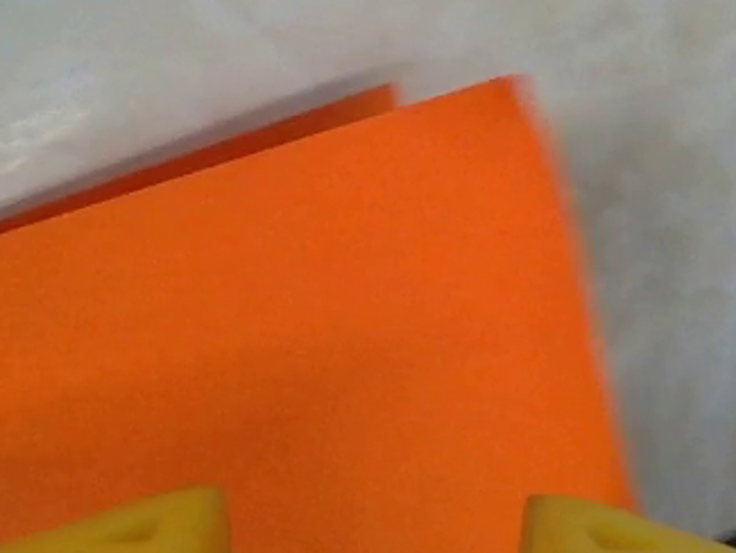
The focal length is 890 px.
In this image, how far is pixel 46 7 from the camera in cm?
10.7

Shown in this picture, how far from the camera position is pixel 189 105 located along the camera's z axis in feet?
0.40

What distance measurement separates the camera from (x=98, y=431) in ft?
0.35

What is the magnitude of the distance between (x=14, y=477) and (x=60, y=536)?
0.03 meters

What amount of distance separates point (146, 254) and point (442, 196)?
0.04m

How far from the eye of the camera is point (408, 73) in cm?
15.4

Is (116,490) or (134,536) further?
(116,490)

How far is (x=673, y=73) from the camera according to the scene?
22.5 cm

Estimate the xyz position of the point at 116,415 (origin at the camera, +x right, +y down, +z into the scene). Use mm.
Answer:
(-30, 16, 108)

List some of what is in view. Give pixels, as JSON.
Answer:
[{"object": "flat sheet", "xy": [225, 316]}]

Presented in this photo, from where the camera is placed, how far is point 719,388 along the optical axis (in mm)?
258

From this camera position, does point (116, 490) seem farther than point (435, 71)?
No

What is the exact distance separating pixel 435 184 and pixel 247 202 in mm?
27

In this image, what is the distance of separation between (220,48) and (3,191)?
0.123 ft

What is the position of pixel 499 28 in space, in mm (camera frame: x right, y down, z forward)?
(26, -49, 172)

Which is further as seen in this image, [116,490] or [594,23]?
[594,23]

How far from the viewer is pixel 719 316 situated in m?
0.25

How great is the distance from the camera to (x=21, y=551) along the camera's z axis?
78mm
